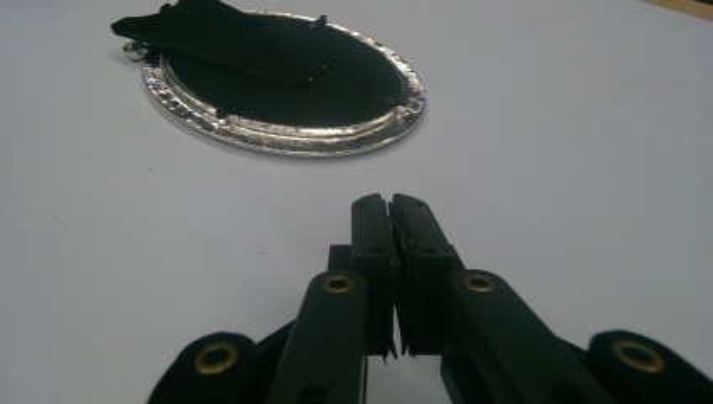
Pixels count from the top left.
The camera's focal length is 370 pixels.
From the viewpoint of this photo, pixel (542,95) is 225 mm away.
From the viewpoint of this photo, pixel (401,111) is 199 mm away.
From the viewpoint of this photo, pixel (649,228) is 167 mm away.
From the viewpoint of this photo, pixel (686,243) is 163 mm away.
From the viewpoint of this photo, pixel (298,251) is 150 mm away.
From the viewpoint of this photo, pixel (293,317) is 133 mm away.
